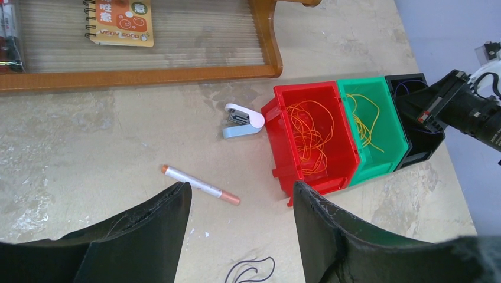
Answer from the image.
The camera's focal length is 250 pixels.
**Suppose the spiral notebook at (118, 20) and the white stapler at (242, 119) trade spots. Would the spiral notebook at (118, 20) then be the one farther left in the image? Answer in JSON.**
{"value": "no"}

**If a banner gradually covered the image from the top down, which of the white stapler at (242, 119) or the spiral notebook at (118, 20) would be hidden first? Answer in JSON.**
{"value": "the spiral notebook"}

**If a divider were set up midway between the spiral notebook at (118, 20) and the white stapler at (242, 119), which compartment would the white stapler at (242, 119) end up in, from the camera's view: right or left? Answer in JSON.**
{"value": "right"}

